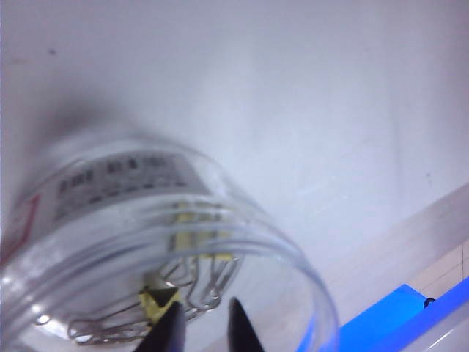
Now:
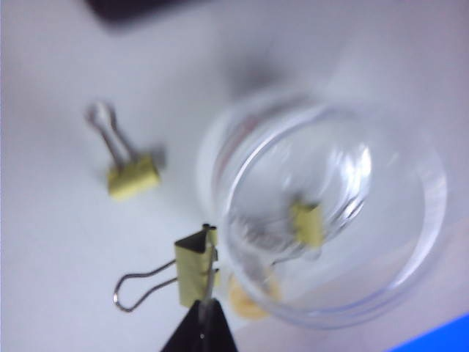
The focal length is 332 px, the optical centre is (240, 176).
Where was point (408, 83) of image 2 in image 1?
[280, 104]
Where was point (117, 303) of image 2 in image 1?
out of view
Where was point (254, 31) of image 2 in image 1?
[9, 27]
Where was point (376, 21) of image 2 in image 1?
[227, 13]
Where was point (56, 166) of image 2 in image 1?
out of view
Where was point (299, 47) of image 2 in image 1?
[103, 54]
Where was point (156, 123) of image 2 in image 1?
out of view
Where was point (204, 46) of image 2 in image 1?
out of view
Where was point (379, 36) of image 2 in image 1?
[234, 36]
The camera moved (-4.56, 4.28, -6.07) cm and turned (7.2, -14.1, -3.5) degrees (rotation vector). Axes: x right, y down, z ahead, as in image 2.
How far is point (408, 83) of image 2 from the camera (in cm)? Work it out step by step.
In image 1: (280, 104)
Lens distortion: small
Without the rotation = (280, 104) rotated by (-7.2, 14.1, 3.5) degrees = (369, 149)
Parallax in y = 149 - 83 = 66 px
Pixels from centre = 149 - 176 = -27 px
Depth = (focal length * move down - pixels from centre * move ahead) / parallax = (332 * 4.28 - (-27) * (-6.07)) / 66 = (1420.96 - 163.89) / 66 = 1257.07 / 66 = 19.0 cm
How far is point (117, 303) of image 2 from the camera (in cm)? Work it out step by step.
In image 1: out of view, so can't triangulate
Estimated depth: about 20.1 cm
